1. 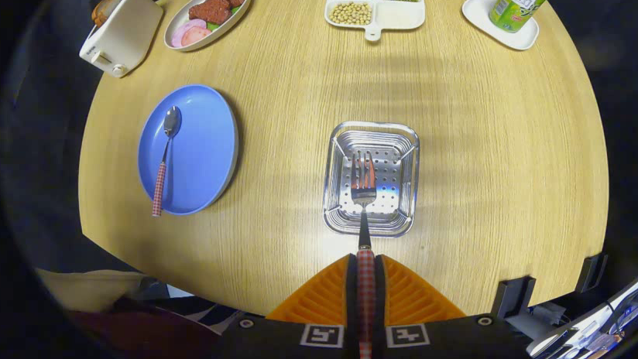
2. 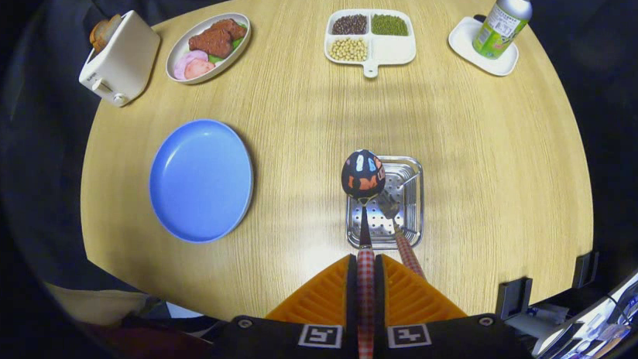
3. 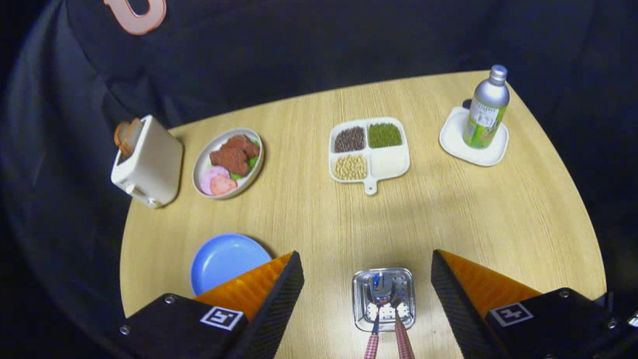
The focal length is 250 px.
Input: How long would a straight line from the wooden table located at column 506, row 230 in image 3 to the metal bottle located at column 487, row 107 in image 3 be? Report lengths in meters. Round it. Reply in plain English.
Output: approx 0.24 metres
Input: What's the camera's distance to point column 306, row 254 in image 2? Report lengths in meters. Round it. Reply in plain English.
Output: About 0.33 metres from the camera.
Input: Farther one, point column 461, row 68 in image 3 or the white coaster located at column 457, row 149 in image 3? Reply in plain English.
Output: Point column 461, row 68 in image 3 is the more distant one.
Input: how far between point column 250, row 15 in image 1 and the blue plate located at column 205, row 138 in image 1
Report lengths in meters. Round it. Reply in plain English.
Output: Around 0.28 metres, point to point.
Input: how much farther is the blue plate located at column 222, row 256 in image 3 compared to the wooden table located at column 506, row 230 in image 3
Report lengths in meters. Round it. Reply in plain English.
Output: 0.14 metres farther.
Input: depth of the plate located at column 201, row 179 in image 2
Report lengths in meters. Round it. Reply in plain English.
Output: It's 0.38 metres away.
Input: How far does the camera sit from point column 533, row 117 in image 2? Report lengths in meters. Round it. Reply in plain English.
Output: About 0.30 metres.
